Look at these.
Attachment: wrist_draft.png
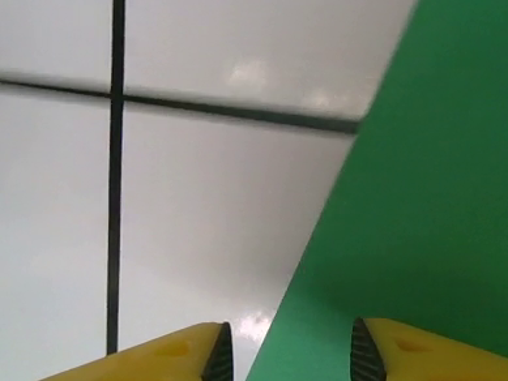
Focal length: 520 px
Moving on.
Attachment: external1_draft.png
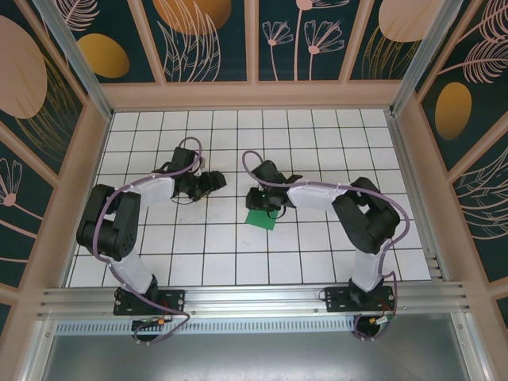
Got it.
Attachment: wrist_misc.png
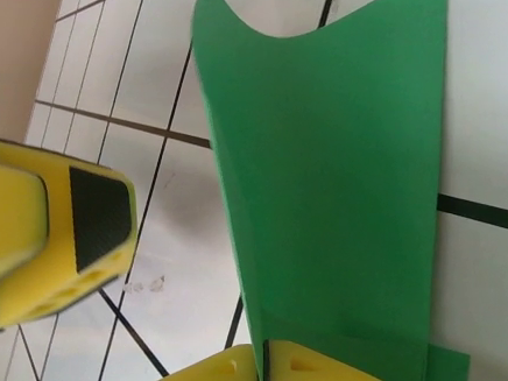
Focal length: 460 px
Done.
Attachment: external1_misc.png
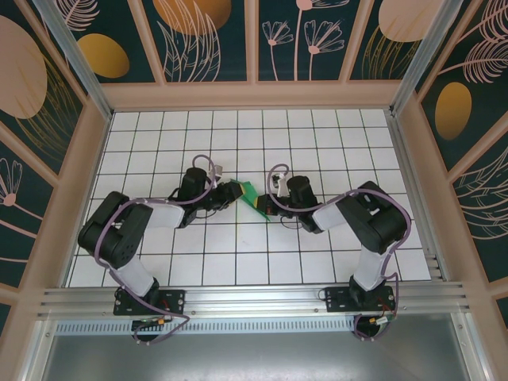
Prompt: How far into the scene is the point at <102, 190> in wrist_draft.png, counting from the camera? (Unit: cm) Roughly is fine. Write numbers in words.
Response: Thirteen centimetres.

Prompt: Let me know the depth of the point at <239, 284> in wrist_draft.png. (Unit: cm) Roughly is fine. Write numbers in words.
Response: Twelve centimetres.

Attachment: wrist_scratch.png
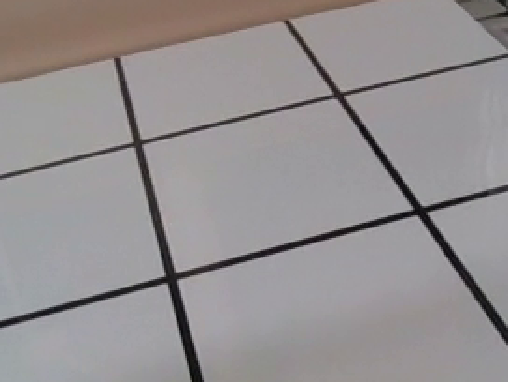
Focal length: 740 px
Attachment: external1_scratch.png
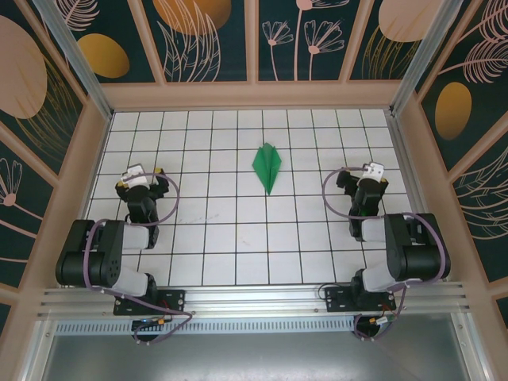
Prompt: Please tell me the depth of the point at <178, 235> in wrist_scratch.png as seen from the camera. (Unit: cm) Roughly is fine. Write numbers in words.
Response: Thirty centimetres.

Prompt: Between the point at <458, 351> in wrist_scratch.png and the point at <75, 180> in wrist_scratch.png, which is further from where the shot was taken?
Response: The point at <75, 180> in wrist_scratch.png.

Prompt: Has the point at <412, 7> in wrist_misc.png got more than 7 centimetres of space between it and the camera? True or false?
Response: True.

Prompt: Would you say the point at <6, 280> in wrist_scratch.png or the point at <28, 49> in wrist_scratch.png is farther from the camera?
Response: The point at <28, 49> in wrist_scratch.png.

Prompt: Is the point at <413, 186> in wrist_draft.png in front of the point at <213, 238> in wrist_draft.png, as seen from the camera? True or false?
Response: True.

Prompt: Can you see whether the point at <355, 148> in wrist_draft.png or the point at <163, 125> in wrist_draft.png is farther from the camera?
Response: The point at <163, 125> in wrist_draft.png.

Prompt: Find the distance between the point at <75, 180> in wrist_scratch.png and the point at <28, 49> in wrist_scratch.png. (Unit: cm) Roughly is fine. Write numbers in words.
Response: Fourteen centimetres.

